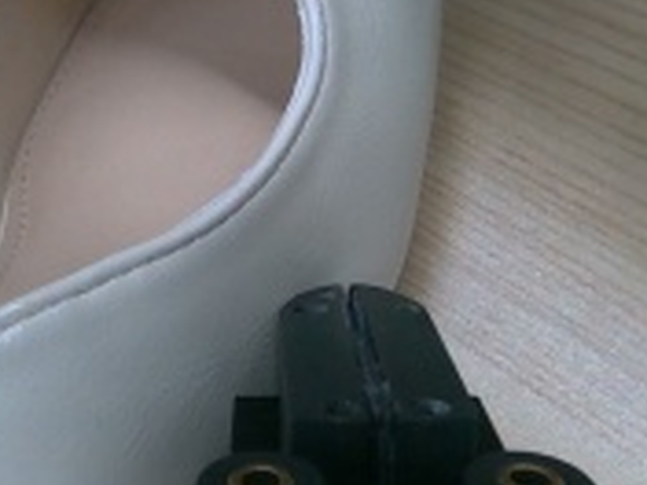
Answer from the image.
Estimate how far from the lens the spot at x=446, y=119 is. In centimetres, please. A rough figure will do. Say it as you would aloud.
Answer: Fourteen centimetres
The spot at x=505, y=472 and the spot at x=45, y=200: which is further from the camera?
Answer: The spot at x=45, y=200
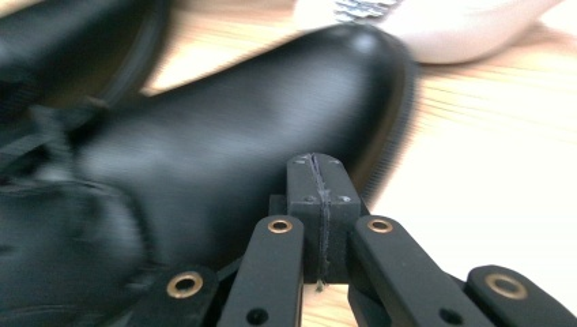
Estimate how far from the lens the spot at x=359, y=136 is. In centimetres, please. A rough figure will do. Say it as you would aloud.
Answer: Eleven centimetres
The spot at x=389, y=18 and the spot at x=306, y=17: which is further from the camera?
Answer: The spot at x=306, y=17
